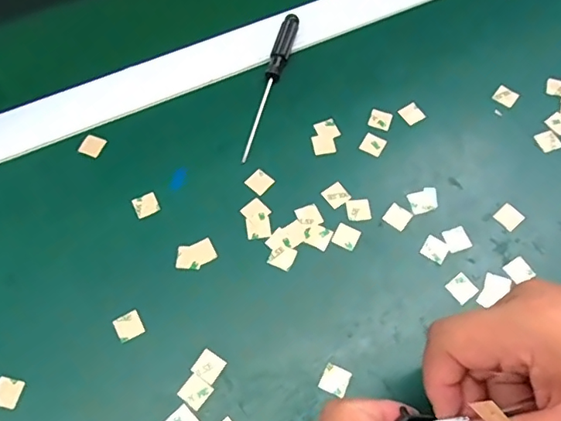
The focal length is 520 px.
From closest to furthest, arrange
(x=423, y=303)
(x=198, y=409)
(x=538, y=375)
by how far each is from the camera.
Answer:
(x=538, y=375), (x=198, y=409), (x=423, y=303)

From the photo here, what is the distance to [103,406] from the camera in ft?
0.968

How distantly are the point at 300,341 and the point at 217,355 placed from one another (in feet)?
0.165

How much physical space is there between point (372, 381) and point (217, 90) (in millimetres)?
233

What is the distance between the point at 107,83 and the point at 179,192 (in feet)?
0.377

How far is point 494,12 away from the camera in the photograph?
16.90 inches

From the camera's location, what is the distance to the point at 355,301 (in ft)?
1.069

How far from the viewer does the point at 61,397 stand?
29.8 centimetres

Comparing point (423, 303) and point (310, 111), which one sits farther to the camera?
point (310, 111)

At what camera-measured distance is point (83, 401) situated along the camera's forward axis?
0.974 feet

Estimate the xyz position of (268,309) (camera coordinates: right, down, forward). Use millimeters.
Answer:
(-8, 61, 321)

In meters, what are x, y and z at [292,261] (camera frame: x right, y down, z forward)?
(0.008, 0.033, 0.334)

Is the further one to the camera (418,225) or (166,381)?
(418,225)

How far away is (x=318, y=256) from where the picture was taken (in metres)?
0.336

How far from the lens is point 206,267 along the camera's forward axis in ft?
1.092

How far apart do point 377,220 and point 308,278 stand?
62 millimetres

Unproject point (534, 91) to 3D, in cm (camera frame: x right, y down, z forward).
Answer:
(19.5, -9.1, 39.9)

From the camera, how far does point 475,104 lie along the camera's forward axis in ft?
1.295

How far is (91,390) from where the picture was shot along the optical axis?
299 millimetres

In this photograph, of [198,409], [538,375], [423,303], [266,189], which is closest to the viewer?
[538,375]

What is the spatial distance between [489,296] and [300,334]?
12.1 centimetres

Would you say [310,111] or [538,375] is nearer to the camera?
[538,375]

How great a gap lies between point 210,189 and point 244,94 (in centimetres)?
8.2
